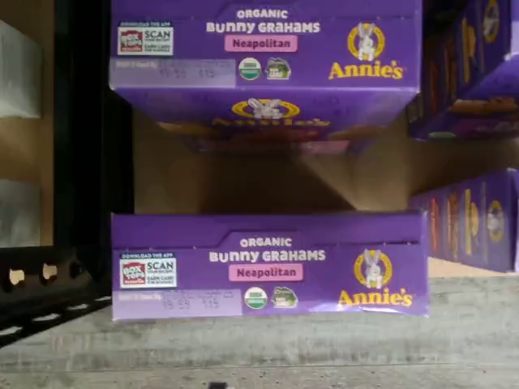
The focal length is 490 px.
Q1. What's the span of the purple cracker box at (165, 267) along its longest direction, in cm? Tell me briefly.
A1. Best guess, 13.4 cm.

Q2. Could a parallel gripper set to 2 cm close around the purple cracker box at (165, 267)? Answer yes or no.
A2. No

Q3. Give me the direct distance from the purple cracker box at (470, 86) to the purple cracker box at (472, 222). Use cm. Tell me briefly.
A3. Somewhere around 7.3 cm.

